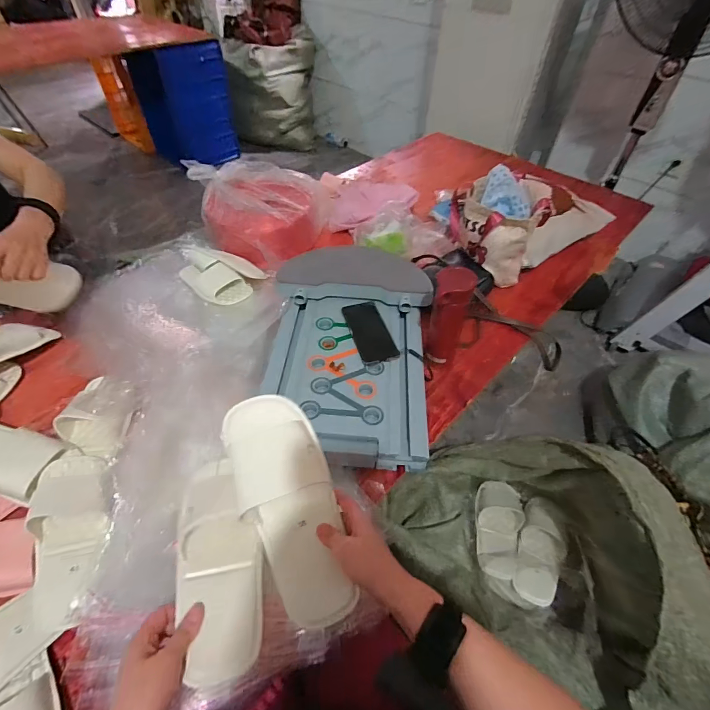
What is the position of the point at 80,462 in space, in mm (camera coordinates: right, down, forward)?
(-438, 172, 600)

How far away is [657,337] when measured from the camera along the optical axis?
1692 mm

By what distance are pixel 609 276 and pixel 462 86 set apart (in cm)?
137.4

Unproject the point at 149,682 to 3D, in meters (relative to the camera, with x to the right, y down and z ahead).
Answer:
(-0.194, 0.310, 0.356)

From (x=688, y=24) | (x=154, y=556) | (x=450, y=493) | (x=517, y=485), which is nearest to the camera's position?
(x=154, y=556)

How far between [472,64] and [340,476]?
205.1 centimetres

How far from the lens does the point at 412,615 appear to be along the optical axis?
38.2 centimetres

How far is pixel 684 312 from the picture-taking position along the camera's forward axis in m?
1.576

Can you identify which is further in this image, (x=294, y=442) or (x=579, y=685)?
(x=579, y=685)

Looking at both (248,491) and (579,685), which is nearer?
(248,491)

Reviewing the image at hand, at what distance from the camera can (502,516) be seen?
953 mm

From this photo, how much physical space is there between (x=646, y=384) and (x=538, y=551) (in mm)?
667

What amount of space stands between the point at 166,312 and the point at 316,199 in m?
0.564

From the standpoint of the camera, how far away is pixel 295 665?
1.425ft

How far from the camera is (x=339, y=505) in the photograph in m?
0.490

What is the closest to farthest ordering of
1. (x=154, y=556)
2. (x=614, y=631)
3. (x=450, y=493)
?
(x=154, y=556) → (x=614, y=631) → (x=450, y=493)

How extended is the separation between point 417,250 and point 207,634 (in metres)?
0.998

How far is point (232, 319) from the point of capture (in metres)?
0.870

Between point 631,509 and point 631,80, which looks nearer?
point 631,509

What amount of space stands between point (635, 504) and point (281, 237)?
3.086ft

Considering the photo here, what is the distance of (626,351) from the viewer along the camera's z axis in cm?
174.7

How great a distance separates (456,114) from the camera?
1968mm

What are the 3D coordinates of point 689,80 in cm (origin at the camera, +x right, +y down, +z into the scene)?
(151.2, -124.1, 170.3)
